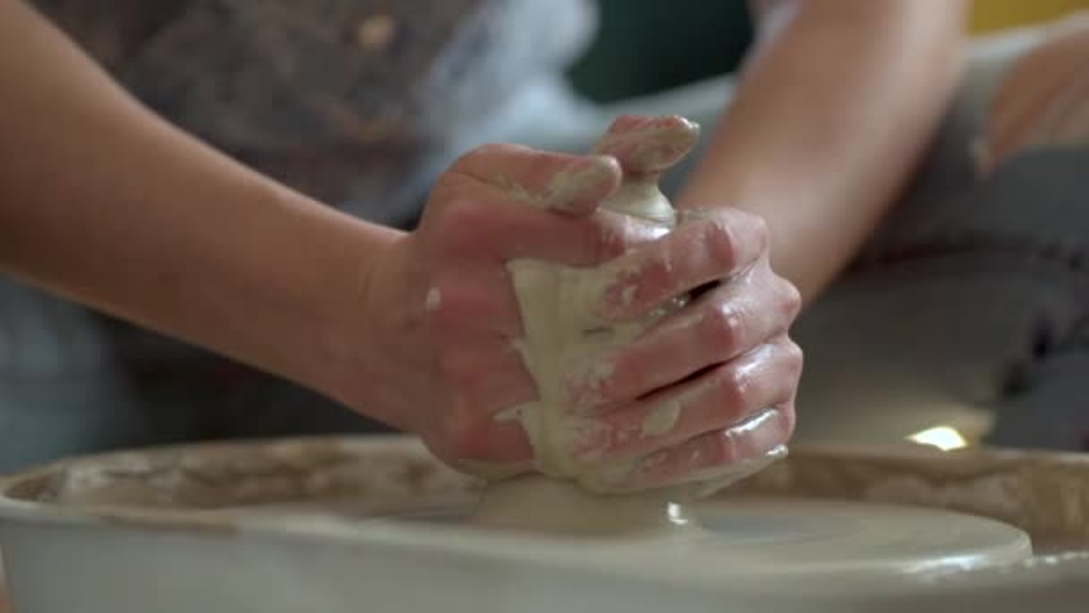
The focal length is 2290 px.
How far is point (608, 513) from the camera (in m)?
0.92
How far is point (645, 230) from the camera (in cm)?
90.0
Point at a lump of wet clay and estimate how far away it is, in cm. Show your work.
Position in the image: (588, 343)
Edge pixels: (566, 533), (638, 120)
Size in the image = √((638 − 566)² + (533 − 120)²) = 419 px
Real size ≈ 16.5 cm
Depth = focal length × real size ÷ size in the image = 2290 × 16.5 ÷ 419 = 90.2 cm
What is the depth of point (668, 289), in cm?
88.1
